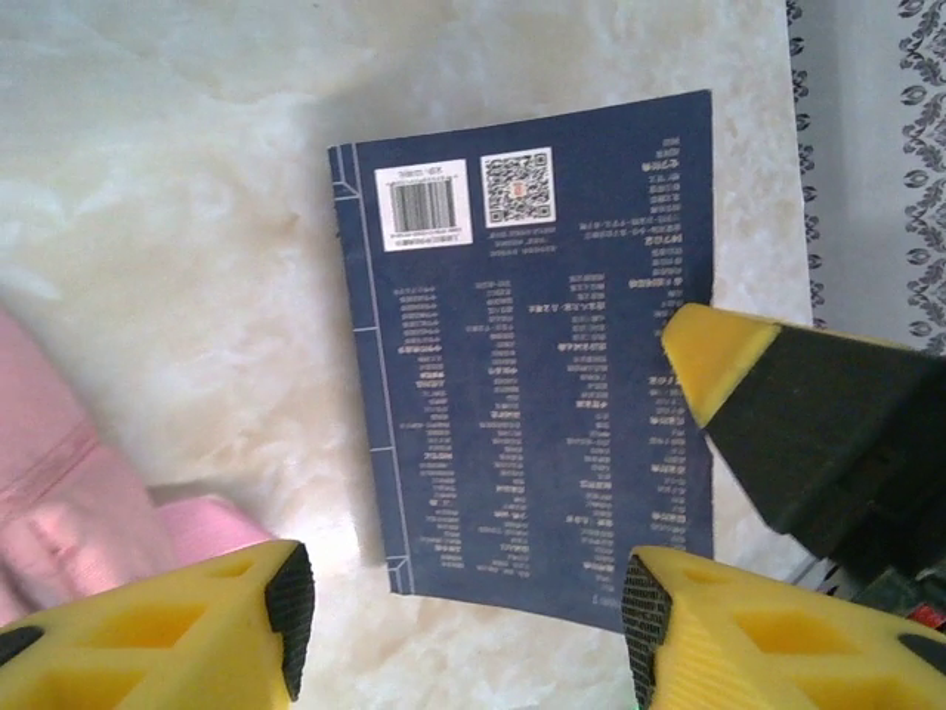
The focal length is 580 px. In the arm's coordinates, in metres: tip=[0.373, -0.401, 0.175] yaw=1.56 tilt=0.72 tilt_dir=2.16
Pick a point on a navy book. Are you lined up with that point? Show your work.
Navy book: at (532, 370)
Where the gripper would land if lowered vertically: (227, 423)
Offset right in the picture ≈ 0.090 m
Offset up in the picture ≈ 0.022 m
Picture right, in the arm's axes = (cos(yaw), sin(yaw)) = (cos(1.56), sin(1.56)) = (0.011, 1.000)
Picture up, in the arm's axes = (-sin(yaw), cos(yaw)) = (-1.000, 0.011)
Move = offset right * picture right + offset up * picture up = 0.090 * (0.011, 1.000) + 0.022 * (-1.000, 0.011) = (-0.021, 0.090) m
Goal = tip + move = (0.373, -0.401) + (-0.021, 0.090) = (0.352, -0.311) m
Length of the move = sqrt((-0.021)^2 + 0.090^2) = 0.092 m
Lined up (within 0.02 m)? 0.092 >= 0.02, so no
